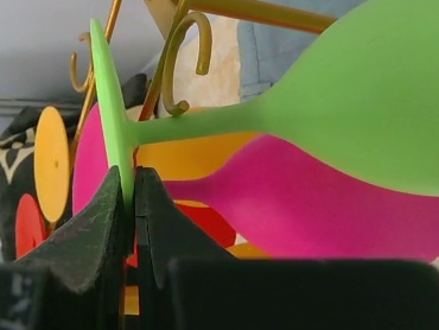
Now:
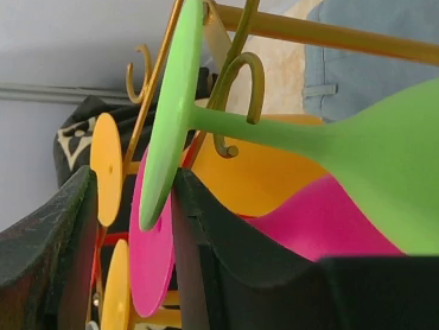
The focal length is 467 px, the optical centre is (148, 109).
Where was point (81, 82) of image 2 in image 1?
[17, 93]
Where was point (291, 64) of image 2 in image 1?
[226, 66]
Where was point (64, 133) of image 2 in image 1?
[1, 146]
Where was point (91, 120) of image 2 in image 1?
[29, 130]
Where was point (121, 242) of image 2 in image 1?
hidden
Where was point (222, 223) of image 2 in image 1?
on the gripper
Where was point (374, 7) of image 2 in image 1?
[302, 7]
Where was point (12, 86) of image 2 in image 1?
out of view
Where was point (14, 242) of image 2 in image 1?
on the gripper
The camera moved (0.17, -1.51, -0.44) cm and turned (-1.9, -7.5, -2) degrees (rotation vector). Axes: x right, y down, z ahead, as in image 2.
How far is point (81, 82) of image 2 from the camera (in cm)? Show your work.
Same point in image 1: (17, 93)
Lens distortion: small
Corrected for the turn = (17, 93) rotated by (1.9, 7.5, 2) degrees = (82, 75)
Parallax in y = 75 − 82 = -7 px, too small to triangulate
Depth by eye ≈ 103.3 cm
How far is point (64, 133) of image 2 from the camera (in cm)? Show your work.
Same point in image 1: (1, 146)
Lens distortion: small
Corrected for the turn = (1, 146) rotated by (1.9, 7.5, 2) degrees = (65, 126)
Parallax in y = 126 − 133 = -7 px, too small to triangulate
Depth by eye ≈ 94.2 cm
